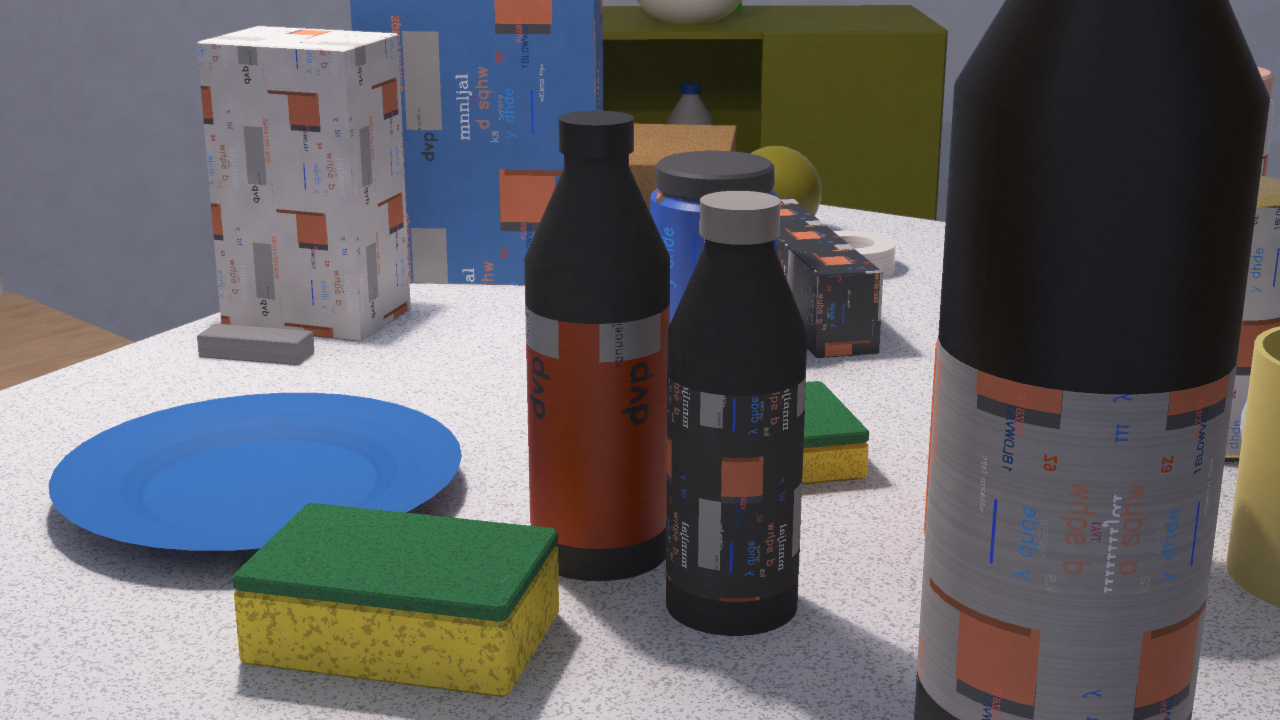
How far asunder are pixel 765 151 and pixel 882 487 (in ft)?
1.48

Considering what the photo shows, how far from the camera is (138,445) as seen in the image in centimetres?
80.8

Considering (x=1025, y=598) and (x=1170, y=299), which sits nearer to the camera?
(x=1170, y=299)

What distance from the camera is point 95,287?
3445mm

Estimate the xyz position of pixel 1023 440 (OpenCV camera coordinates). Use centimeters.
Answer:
(11.0, 2.3, 47.8)

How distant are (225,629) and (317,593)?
0.223 feet

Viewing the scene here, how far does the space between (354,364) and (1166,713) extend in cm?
55.9

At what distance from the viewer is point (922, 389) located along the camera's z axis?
914 millimetres

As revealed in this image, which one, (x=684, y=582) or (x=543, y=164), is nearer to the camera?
(x=684, y=582)

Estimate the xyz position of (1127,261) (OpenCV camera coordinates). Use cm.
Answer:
(13.2, -2.7, 45.3)

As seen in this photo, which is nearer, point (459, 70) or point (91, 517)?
point (91, 517)

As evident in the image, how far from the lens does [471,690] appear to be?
1.997 feet

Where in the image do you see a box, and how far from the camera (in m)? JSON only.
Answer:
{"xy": [829, 285], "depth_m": 0.949}

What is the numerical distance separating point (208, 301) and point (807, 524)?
2.89m

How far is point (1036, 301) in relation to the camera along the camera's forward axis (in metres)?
0.46

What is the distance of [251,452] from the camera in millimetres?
818

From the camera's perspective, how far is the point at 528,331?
681mm

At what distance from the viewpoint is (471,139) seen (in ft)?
3.50

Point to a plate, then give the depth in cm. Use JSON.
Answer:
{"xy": [250, 468], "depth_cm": 79.9}
